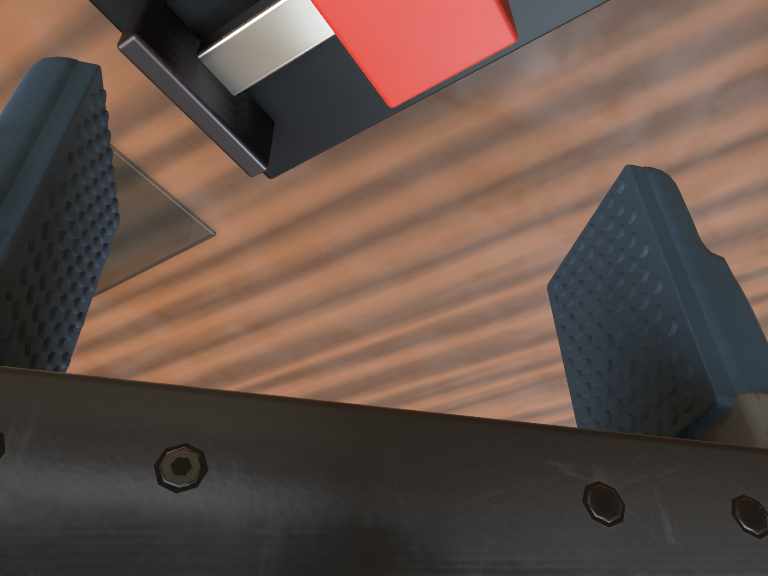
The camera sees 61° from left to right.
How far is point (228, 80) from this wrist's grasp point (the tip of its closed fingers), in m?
0.15

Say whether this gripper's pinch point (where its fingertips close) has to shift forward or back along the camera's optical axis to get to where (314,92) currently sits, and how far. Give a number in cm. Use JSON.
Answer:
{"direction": "forward", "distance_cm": 14.1}

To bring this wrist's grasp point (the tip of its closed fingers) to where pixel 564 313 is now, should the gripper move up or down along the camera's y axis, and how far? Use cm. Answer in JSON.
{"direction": "down", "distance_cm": 2.4}

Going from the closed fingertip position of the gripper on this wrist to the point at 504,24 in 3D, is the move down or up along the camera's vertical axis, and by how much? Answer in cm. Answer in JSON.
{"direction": "up", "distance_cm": 6.2}

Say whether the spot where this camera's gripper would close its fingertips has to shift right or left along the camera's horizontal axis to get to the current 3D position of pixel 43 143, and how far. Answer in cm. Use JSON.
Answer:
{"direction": "left", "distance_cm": 4.4}

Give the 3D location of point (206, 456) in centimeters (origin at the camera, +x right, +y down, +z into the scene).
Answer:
(-1.7, 1.6, 6.2)

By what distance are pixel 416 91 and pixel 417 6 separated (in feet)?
0.10

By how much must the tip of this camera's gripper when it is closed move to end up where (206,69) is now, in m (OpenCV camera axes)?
(-0.063, -0.064, 0.117)

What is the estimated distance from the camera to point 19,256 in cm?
8.2

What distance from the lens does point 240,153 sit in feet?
0.84

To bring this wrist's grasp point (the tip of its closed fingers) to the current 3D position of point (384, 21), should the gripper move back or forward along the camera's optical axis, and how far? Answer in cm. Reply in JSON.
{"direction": "forward", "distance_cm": 6.8}

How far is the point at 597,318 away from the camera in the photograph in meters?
0.13

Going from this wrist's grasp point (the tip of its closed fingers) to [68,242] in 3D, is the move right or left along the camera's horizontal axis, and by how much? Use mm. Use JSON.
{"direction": "left", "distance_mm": 46}

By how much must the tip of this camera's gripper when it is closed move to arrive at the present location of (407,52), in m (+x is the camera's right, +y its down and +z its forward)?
(0.012, -0.056, 0.076)

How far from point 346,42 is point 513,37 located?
0.05 m

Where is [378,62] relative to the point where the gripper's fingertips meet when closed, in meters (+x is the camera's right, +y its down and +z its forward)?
(0.003, -0.053, 0.078)

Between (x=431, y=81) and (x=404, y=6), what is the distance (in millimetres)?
27

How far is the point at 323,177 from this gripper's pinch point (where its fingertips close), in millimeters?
219

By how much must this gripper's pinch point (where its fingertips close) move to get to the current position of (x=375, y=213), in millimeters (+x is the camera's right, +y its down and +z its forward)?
(0, -23, 234)

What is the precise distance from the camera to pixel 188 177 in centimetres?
34.2
